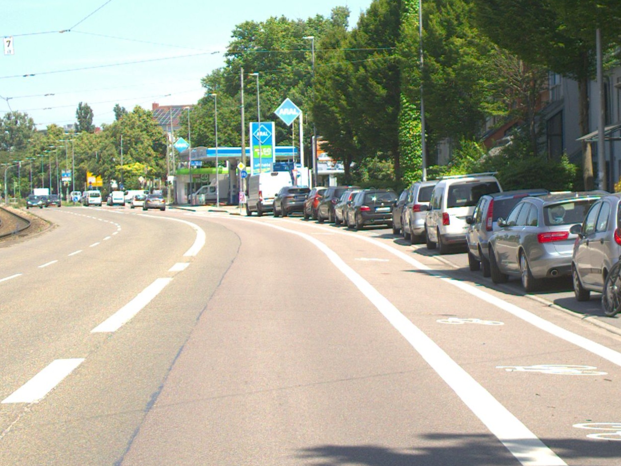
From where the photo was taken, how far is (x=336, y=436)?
34.9ft

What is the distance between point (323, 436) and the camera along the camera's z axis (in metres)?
10.6

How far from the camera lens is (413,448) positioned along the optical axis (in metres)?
10.2

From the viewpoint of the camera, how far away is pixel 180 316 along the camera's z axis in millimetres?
19958

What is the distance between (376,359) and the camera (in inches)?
608

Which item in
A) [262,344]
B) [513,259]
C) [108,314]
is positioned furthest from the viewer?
[513,259]

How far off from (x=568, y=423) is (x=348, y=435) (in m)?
1.61

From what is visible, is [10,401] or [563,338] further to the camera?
[563,338]

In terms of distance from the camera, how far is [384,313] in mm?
21161

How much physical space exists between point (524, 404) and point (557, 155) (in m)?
41.4

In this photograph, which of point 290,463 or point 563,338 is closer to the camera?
point 290,463

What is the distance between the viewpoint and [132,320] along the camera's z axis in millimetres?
19193

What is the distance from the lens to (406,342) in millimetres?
17348

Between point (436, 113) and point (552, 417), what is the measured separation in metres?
66.9

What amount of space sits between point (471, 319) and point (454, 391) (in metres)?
7.66

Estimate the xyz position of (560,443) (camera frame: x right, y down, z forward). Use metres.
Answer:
(1.52, 1.27, 10.51)

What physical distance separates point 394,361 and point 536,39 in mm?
35624

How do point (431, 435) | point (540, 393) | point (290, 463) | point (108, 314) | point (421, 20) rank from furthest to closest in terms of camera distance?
1. point (421, 20)
2. point (108, 314)
3. point (540, 393)
4. point (431, 435)
5. point (290, 463)

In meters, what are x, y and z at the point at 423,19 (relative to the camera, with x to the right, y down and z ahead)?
(4.57, -8.53, 69.56)

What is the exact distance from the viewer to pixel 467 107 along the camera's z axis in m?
68.7

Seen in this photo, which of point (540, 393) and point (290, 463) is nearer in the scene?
point (290, 463)

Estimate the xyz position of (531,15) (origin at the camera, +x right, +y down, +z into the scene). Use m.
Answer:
(6.23, -6.09, 48.82)

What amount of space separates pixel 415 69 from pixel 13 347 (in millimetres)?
63322
